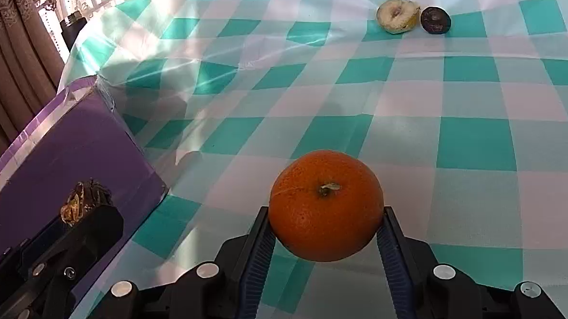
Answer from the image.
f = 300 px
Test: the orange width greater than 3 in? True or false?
False.

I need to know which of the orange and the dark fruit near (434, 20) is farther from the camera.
dark fruit

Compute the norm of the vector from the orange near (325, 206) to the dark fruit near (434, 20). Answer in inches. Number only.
13

